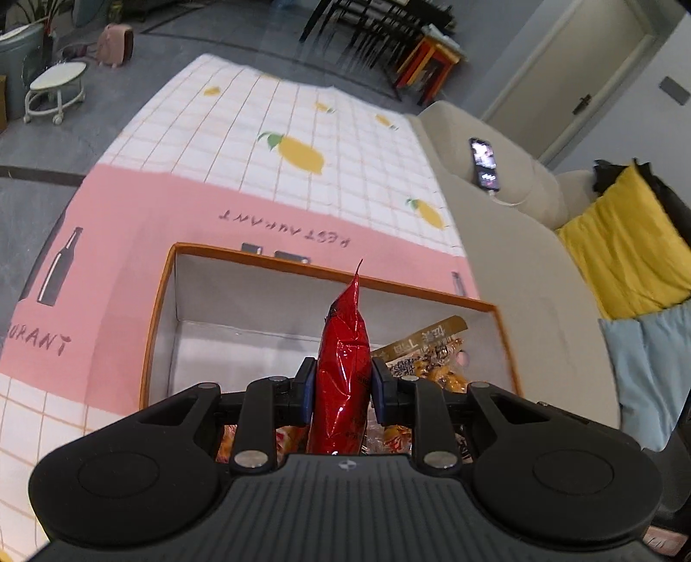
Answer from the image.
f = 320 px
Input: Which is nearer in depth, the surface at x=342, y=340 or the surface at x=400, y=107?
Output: the surface at x=342, y=340
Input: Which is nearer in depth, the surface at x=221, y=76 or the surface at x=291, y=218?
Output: the surface at x=291, y=218
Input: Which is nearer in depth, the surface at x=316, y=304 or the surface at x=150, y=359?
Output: the surface at x=150, y=359
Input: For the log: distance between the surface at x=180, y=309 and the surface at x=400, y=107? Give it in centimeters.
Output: around 233.0 centimetres
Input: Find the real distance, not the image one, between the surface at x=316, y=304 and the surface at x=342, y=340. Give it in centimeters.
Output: around 12.9 centimetres
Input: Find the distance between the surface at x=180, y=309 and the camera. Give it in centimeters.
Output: around 25.3 centimetres
